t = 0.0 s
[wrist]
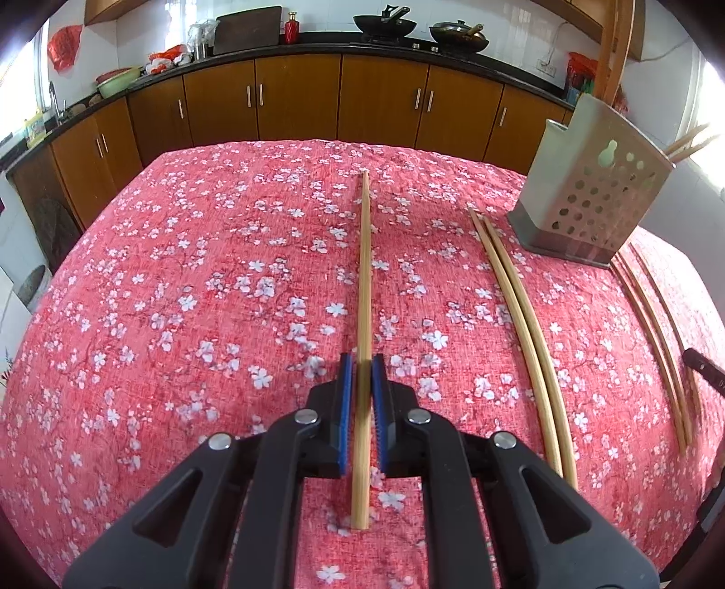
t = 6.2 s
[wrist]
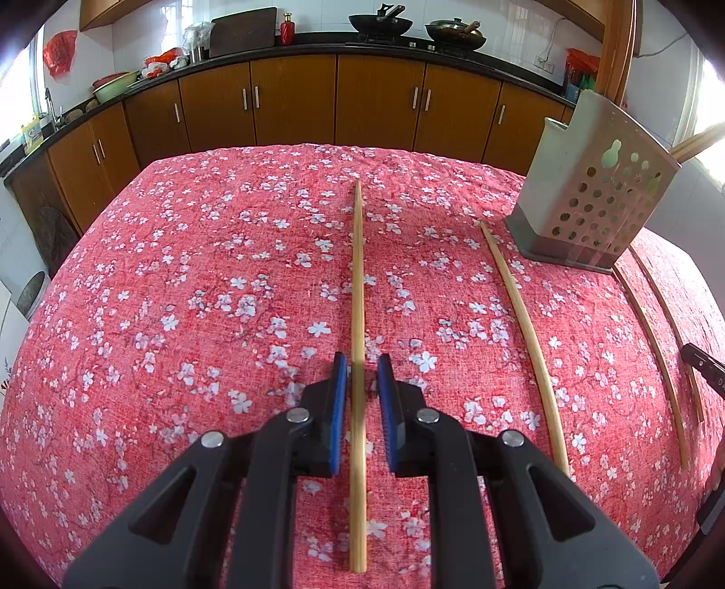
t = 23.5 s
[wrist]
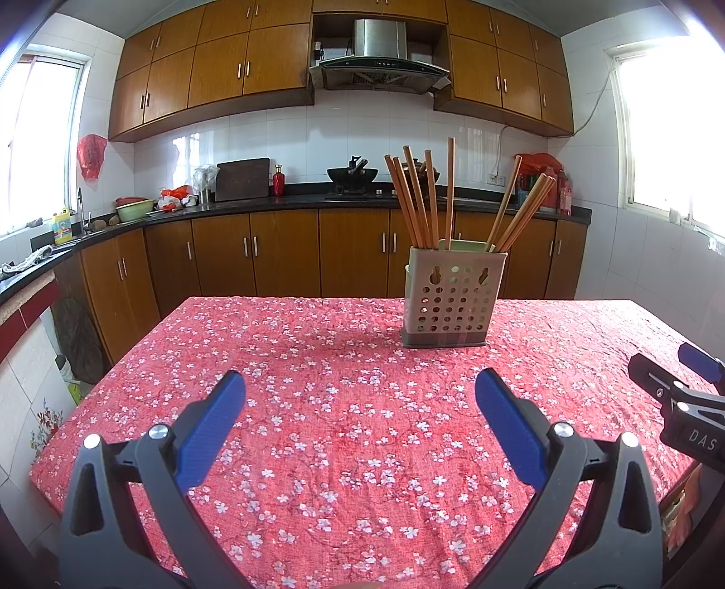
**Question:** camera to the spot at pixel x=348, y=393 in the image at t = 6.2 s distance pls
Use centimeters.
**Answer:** 12.3

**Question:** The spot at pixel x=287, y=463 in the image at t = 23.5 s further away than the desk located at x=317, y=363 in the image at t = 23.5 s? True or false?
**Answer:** false

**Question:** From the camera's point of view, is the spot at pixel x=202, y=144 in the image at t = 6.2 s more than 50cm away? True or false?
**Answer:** true

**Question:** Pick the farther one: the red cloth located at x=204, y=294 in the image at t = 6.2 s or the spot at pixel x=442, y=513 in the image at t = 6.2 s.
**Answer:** red cloth located at x=204, y=294 in the image at t = 6.2 s

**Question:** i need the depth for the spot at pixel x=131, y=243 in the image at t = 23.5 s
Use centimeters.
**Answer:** 121.6

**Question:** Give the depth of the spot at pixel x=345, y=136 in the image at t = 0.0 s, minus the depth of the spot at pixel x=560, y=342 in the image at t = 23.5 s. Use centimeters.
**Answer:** 78.0

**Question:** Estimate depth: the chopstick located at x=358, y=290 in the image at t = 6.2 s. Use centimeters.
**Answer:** 15.8

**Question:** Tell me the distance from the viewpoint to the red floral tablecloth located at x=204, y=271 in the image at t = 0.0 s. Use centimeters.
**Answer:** 16.0

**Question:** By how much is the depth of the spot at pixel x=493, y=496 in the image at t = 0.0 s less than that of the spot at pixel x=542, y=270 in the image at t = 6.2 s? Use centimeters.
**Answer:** 14.0

